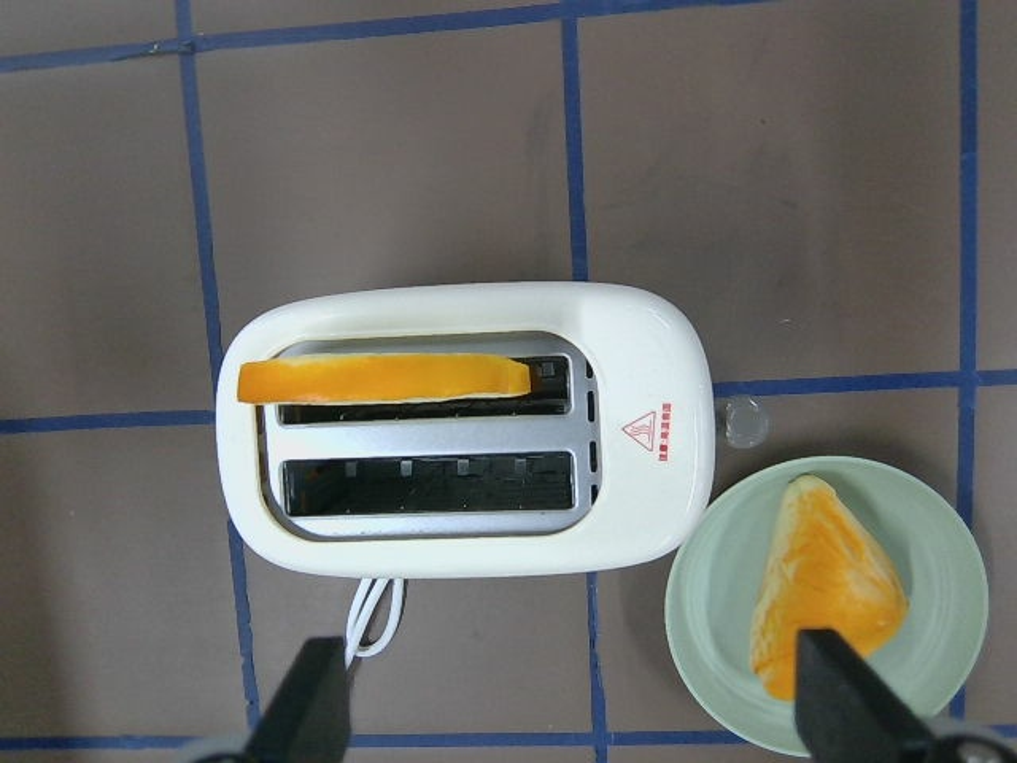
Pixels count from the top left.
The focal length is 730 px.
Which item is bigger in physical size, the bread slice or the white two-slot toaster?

white two-slot toaster

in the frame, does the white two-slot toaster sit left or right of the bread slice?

right

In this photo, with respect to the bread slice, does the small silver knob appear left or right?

right

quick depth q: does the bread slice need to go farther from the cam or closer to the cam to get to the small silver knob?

farther

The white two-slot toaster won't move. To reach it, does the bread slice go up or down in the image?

down

